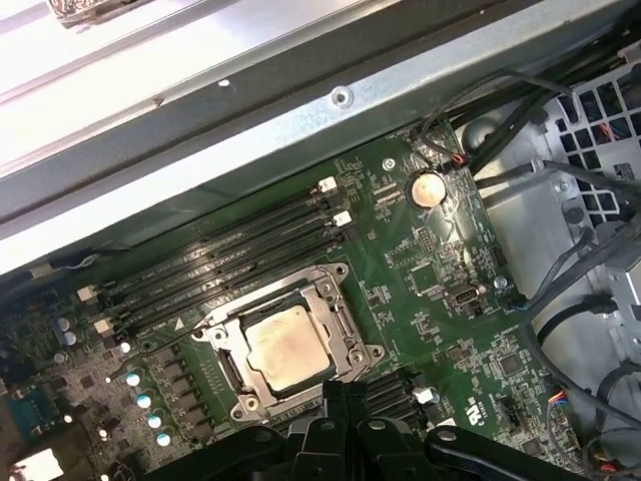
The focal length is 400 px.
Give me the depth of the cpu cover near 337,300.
It's roughly 23.7 centimetres from the lens.

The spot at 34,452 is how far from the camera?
About 21.6 centimetres from the camera.

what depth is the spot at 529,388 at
The camera is 25.2 centimetres from the spot at 529,388.

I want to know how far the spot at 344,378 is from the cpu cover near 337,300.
I get 4.9 centimetres.

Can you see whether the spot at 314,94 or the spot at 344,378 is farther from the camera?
The farther one is the spot at 344,378.

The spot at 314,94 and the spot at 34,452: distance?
It comes to 24.9 centimetres.

